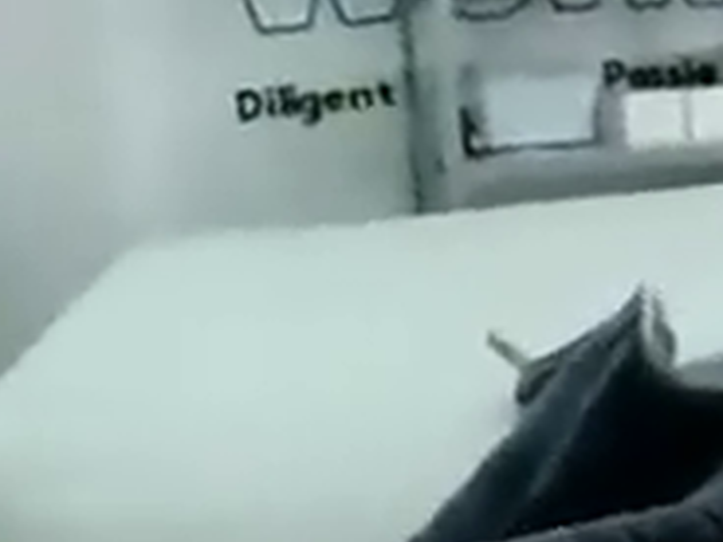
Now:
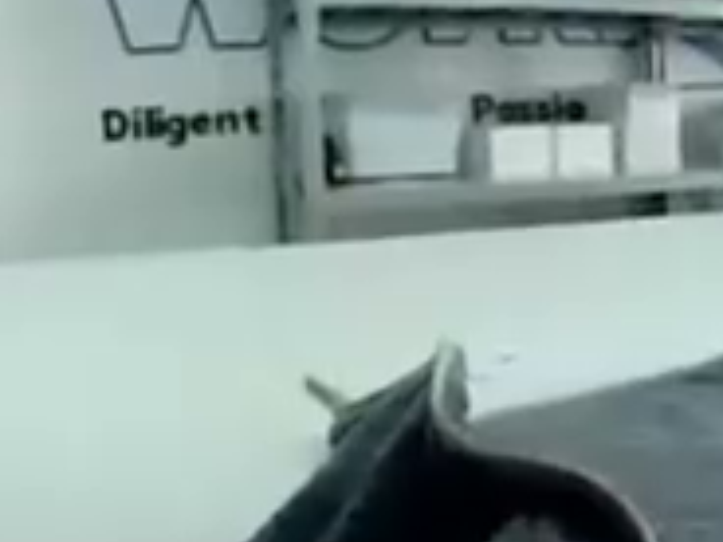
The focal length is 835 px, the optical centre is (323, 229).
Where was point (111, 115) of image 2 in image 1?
[245, 96]
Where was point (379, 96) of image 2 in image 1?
[512, 66]
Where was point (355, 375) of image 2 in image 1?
[530, 334]
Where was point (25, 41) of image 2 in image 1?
[155, 24]
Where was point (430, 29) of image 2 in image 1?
out of view
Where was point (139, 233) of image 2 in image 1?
[278, 210]
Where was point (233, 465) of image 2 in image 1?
[422, 425]
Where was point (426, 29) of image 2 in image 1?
out of view
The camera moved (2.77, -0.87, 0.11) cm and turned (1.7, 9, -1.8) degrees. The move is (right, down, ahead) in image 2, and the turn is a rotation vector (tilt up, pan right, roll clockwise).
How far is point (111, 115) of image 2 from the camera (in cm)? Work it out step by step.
Same point in image 1: (245, 96)
Lens distortion: small
Without the rotation = (245, 96) rotated by (-1.7, -9, 1.8) degrees = (114, 114)
Parallax in x = 114 − 111 = 3 px, too small to triangulate
Depth by eye ≈ 267.4 cm
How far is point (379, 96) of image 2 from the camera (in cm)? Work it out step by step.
Same point in image 1: (512, 66)
Lens distortion: small
Without the rotation = (512, 66) rotated by (-1.7, -9, 1.8) degrees = (382, 99)
Parallax in x = 382 − 379 = 3 px, too small to triangulate
Depth by eye ≈ 288.4 cm
